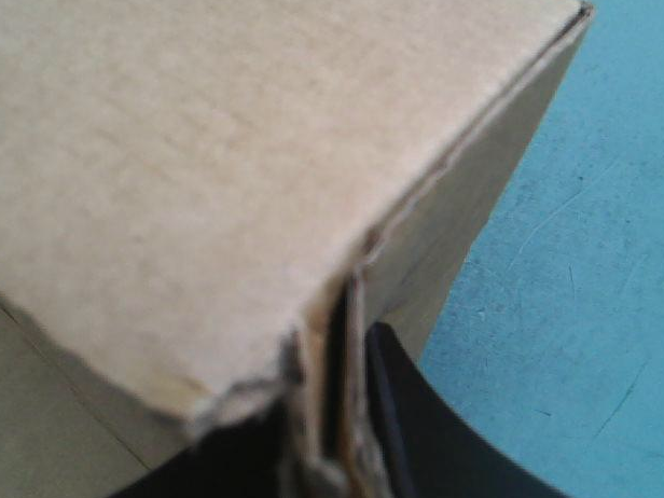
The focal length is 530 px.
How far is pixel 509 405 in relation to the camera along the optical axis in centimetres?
23.3

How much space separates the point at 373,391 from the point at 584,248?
20.3 cm

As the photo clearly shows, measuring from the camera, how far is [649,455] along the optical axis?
223 millimetres

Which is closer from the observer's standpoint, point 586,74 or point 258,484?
point 258,484

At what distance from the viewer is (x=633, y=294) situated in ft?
0.81

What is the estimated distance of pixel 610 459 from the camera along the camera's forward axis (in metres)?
0.22

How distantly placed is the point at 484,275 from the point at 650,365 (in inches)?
3.06

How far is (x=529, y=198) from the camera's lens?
26.9 centimetres

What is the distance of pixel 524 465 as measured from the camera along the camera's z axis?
0.738ft

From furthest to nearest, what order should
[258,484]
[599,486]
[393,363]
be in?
1. [599,486]
2. [393,363]
3. [258,484]

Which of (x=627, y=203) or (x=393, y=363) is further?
(x=627, y=203)

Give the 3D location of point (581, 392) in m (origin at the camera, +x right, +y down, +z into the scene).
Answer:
(0.107, 0.061, 0.233)

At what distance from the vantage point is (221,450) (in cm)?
7.3

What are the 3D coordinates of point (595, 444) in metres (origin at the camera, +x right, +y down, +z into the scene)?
(0.108, 0.080, 0.226)

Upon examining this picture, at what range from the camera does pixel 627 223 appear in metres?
0.26

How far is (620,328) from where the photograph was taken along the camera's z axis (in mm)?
242

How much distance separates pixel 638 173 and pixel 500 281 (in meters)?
0.09

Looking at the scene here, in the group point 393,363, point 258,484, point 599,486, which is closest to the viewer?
point 258,484

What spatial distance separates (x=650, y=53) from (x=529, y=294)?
16.3cm

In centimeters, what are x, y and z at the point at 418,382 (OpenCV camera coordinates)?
(1.5, 2.3, 9.4)

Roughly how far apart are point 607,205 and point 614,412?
0.321 ft

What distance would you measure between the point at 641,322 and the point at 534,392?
0.06 m

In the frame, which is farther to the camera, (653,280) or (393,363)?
(653,280)
